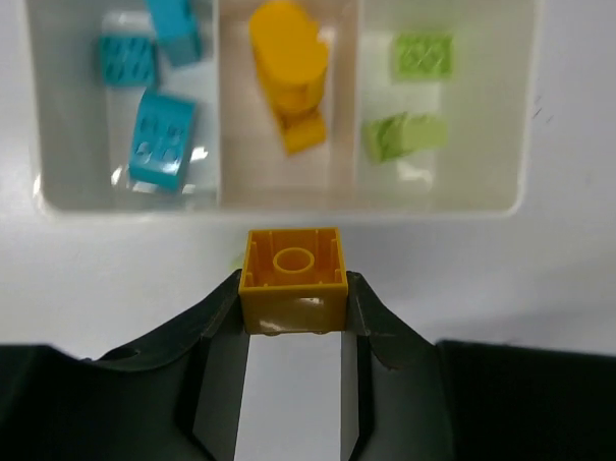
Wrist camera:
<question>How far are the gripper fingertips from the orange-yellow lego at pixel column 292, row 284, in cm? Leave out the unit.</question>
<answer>2.0</answer>
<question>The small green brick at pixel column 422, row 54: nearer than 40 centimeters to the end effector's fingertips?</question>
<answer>yep</answer>
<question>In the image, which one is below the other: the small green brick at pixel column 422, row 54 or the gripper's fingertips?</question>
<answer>the gripper's fingertips</answer>
